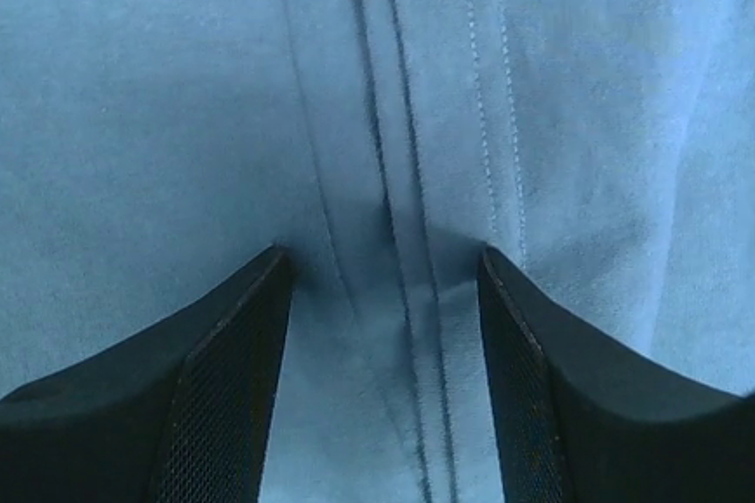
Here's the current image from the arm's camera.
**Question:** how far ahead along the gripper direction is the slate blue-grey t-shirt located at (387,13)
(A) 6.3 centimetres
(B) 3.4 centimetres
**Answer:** B

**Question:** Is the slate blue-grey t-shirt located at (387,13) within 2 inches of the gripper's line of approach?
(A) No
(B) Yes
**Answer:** B

